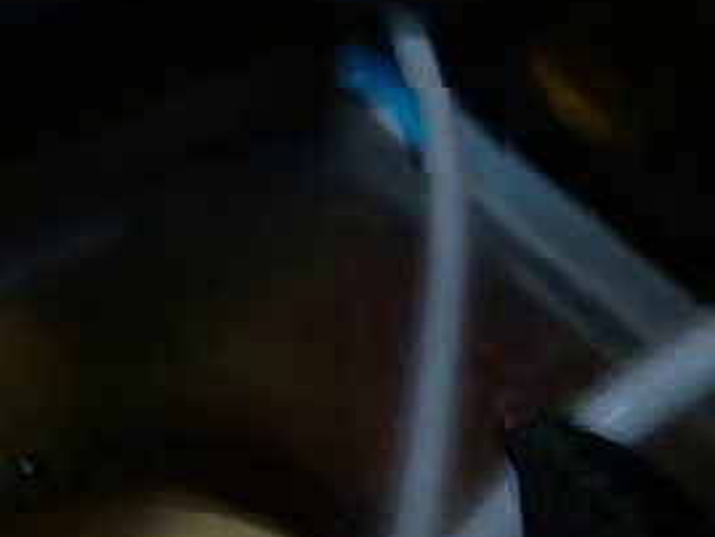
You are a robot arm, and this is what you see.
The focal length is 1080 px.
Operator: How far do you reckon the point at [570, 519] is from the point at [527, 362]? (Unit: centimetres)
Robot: Roughly 24.5 centimetres in a straight line.
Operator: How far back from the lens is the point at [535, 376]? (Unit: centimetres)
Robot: Roughly 34.2 centimetres.
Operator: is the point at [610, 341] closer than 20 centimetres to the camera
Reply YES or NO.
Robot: NO
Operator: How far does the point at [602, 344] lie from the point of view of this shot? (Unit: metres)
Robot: The camera is 0.337 metres from the point at [602, 344].
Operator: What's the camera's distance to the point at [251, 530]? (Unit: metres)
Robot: Depth: 0.369 metres.
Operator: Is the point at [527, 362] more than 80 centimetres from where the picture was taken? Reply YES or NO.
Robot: NO
